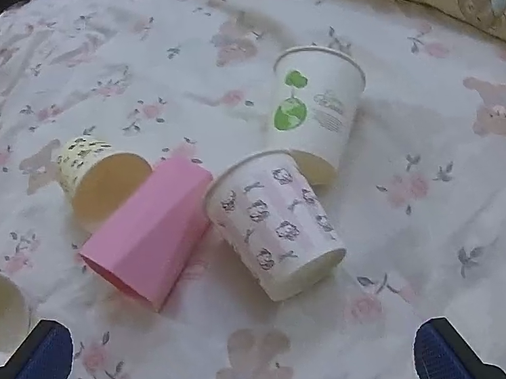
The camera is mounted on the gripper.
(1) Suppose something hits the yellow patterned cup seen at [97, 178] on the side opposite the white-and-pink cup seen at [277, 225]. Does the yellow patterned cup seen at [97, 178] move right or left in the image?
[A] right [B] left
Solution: [A]
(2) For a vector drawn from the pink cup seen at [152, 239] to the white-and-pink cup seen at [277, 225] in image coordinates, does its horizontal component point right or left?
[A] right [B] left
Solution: [A]
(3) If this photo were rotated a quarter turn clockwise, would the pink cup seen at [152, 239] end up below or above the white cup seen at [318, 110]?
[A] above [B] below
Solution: [A]
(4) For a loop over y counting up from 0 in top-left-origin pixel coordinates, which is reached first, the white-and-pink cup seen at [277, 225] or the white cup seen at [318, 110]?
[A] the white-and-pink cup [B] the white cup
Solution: [B]
